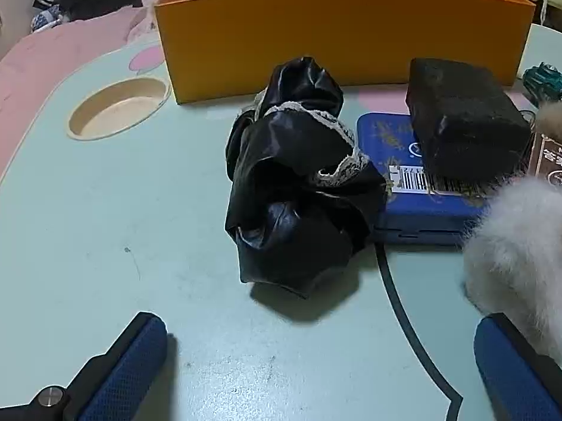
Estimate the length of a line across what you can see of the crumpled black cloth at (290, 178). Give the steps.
Physical size ≈ 4.6 cm
Edges: (227, 209), (357, 146)
Size in the image = √((357 - 227)² + (209 - 146)²) = 144 px
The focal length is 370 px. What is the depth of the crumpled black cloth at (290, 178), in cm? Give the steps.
Depth = focal length · physical size / size in the image = 370 · 4.6 / 144 = 11.8 cm
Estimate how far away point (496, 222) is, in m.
0.096
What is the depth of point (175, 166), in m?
0.172
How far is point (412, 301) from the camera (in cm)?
12.2
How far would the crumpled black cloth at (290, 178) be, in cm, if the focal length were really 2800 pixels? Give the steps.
Depth = focal length · physical size / size in the image = 2800 · 4.6 / 144 = 89.4 cm
